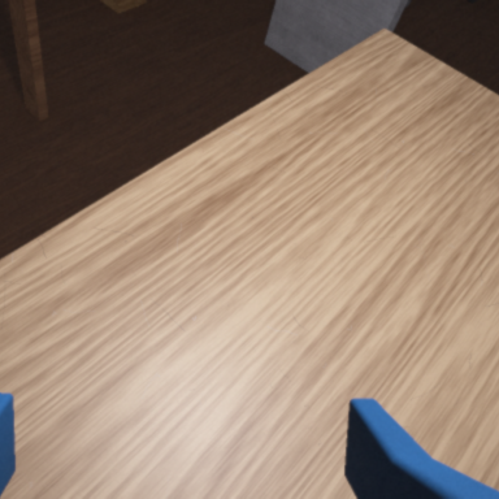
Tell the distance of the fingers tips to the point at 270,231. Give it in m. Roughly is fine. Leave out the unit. 0.28
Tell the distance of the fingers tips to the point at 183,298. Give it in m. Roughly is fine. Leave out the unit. 0.23
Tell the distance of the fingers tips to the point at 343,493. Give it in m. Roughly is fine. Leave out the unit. 0.21
